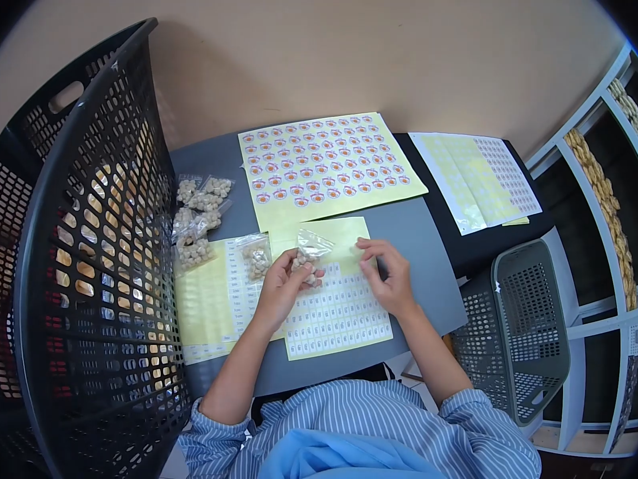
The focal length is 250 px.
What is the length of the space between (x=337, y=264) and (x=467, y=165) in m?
0.53

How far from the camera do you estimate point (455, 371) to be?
29.1cm

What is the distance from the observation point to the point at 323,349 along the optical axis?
338 millimetres

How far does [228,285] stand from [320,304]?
0.475 ft

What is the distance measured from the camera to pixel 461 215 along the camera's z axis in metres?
0.53

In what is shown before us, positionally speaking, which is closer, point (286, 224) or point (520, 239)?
point (286, 224)

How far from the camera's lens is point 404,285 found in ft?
1.08

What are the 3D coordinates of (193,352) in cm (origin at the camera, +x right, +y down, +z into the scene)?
(-19.3, 17.1, 31.2)

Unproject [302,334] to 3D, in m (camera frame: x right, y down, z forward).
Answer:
(-0.024, 0.140, 0.343)

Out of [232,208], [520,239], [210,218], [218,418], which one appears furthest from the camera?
[520,239]

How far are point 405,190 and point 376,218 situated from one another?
90mm

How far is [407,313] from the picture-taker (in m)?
0.33

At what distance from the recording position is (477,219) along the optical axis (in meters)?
0.53

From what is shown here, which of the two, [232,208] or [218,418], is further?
[232,208]

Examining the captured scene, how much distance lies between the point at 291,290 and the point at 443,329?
0.904ft

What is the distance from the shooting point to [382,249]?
33.1cm

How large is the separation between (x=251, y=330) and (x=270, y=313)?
0.03 m

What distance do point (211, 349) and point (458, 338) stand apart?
811 millimetres

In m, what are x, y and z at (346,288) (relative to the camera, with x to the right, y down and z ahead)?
(0.043, 0.075, 0.373)

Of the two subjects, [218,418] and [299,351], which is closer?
[218,418]

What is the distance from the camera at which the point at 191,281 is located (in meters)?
0.35

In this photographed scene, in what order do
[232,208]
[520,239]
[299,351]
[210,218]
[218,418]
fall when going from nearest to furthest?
[218,418] < [299,351] < [210,218] < [232,208] < [520,239]

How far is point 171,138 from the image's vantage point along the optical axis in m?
0.41
